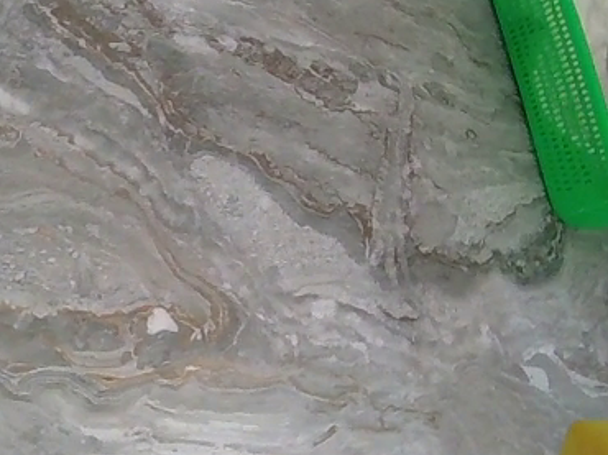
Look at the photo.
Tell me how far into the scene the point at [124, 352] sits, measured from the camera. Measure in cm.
40.3 cm from the camera.
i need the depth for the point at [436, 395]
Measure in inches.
Estimated at 21.1 in.
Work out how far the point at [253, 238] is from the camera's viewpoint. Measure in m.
Roughly 0.480 m.
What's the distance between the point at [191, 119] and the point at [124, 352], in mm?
They're about 180 mm apart.
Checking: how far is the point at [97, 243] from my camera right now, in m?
About 0.412 m.
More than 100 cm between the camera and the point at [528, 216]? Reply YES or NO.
NO
